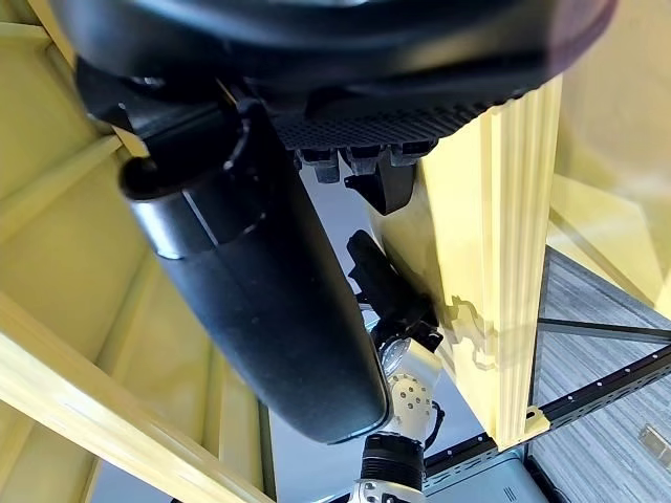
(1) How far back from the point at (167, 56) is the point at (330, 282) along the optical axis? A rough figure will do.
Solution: 2 cm
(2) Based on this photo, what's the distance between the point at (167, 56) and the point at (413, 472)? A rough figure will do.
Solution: 37 cm
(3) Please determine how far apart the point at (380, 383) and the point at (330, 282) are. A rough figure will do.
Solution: 4 cm
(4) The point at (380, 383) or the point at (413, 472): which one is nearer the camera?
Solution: The point at (380, 383)
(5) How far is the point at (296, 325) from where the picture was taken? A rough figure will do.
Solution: 6 cm
